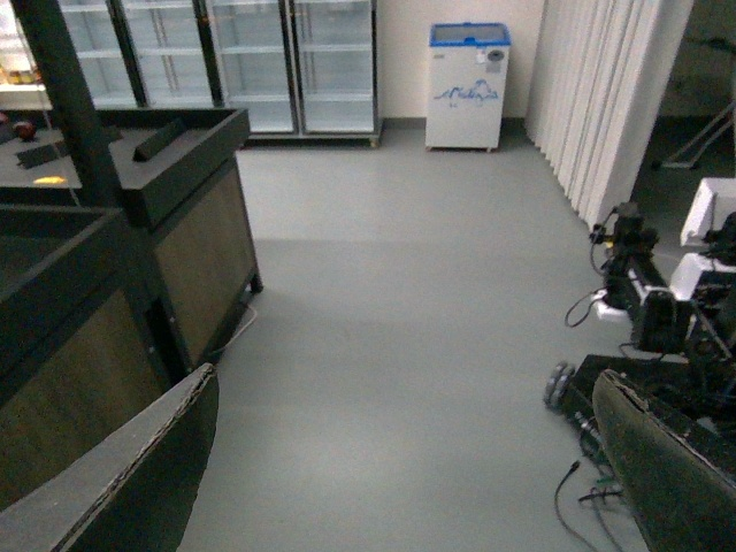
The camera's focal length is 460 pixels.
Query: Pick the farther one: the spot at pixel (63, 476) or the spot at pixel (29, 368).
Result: The spot at pixel (29, 368).
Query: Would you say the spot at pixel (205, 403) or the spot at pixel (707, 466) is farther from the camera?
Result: The spot at pixel (205, 403).
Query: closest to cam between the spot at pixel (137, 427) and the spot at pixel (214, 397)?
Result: The spot at pixel (137, 427).
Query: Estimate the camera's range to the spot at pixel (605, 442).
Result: 3.8 in.
